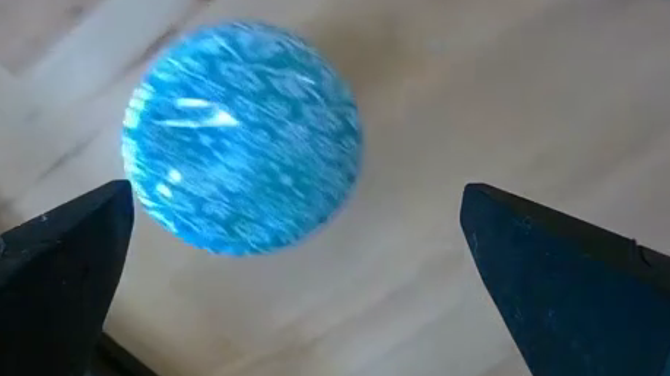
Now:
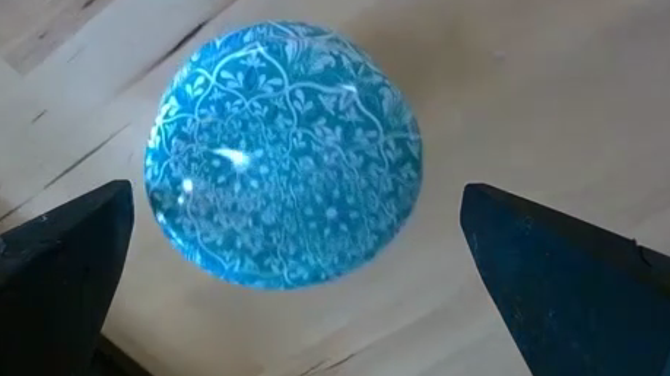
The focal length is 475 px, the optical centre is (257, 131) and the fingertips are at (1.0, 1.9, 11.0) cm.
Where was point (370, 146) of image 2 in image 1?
[315, 120]
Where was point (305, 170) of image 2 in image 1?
[262, 142]
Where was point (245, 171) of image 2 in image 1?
[210, 144]
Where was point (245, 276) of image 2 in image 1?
[217, 242]
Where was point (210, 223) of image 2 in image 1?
[183, 193]
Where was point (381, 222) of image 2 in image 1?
[329, 186]
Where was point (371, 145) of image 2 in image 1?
[316, 118]
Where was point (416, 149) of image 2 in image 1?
[355, 121]
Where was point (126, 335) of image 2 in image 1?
[118, 324]
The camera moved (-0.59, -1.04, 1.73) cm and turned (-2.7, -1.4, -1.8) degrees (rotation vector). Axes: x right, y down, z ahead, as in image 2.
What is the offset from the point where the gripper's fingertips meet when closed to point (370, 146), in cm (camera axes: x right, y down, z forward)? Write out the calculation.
Match in image 1: (315, 120)
Lens distortion: small
Corrected for the turn = (315, 120) rotated by (2.7, 1.4, 1.8) degrees = (328, 100)
Disparity in y = 100 − 146 = -46 px
Pixels from centre = 100 − 131 = -31 px
Depth = (focal length × move down − pixels from centre × move ahead) / disparity = (475 × (-1.04) − (-31) × 1.73) / (-46) = (-494 − (-53.63)) / (-46) = -440.37 / (-46) = 9.6 cm
Right of the camera = (x − centre x) × depth / focal length = (370 − 257) × 9.6 / 475 = 2.3 cm
Down from the camera = (y − centre y) × depth / focal length = (146 − 131) × 9.6 / 475 = 0.3 cm
From the fingertips = (right, down, depth) − fingertips = (2.3, 0.3, 9.6) − (1.0, 1.9, 11.0) = (1.3, -1.6, -1.4) cm
Would closing now pinch that exact spot? no
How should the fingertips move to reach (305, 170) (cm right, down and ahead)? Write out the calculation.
Match in image 1: (262, 142)
Lens distortion: small
Corrected for the turn = (262, 142) rotated by (2.7, 1.4, 1.8) degrees = (274, 120)
Disparity in y = 120 − 170 = -50 px
Pixels from centre = 120 − 131 = -11 px
Depth = (focal length × move down − pixels from centre × move ahead) / disparity = (475 × (-1.04) − (-11) × 1.73) / (-50) = (-494 − (-19.03)) / (-50) = -474.97 / (-50) = 9.5 cm
Right of the camera = (x − centre x) × depth / focal length = (305 − 257) × 9.5 / 475 = 1.0 cm
Down from the camera = (y − centre y) × depth / focal length = (170 − 131) × 9.5 / 475 = 0.8 cm
From the fingertips = (right, down, depth) − fingertips = (1.0, 0.8, 9.5) − (1.0, 1.9, 11.0) = (0.0, -1.1, -1.5) cm
Would closing now pinch that exact spot? maybe
